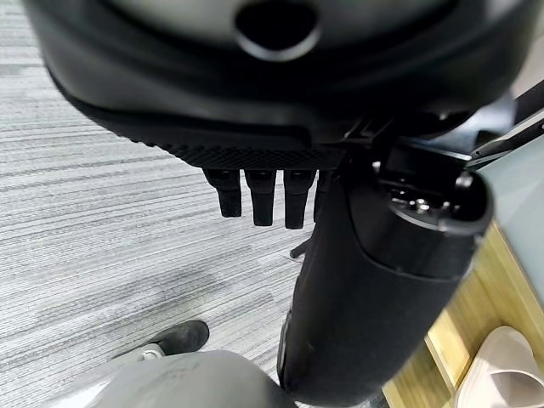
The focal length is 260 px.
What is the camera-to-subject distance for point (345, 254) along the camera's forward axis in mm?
64

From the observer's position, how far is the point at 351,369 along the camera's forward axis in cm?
7.9

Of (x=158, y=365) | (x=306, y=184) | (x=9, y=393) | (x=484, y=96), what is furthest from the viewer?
(x=9, y=393)

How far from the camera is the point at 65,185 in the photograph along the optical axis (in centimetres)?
51.2

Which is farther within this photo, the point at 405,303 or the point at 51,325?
the point at 51,325

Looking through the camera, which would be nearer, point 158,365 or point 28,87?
point 158,365

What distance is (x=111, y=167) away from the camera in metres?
0.55

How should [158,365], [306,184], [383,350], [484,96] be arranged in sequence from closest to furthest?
[484,96], [383,350], [306,184], [158,365]

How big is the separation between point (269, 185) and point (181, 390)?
11.1 cm

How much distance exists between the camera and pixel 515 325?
51.4 centimetres

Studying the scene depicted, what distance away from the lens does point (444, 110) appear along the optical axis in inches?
2.11

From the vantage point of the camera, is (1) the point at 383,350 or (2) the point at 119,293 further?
(2) the point at 119,293

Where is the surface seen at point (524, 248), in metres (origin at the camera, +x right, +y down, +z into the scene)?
(0.514, 0.074, 0.551)

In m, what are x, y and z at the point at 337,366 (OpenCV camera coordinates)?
(0.016, 0.048, 0.081)

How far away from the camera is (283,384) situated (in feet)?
0.36

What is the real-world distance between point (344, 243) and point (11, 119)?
2.400 ft

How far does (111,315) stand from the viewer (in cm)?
49.2

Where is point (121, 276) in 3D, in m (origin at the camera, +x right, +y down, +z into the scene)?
(-0.324, 0.124, 0.511)

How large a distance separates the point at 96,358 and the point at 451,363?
62.3 centimetres

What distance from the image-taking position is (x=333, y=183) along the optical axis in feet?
0.22

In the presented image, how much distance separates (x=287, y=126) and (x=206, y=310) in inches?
22.35

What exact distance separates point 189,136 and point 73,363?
60.4 cm

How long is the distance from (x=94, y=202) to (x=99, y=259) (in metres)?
0.12
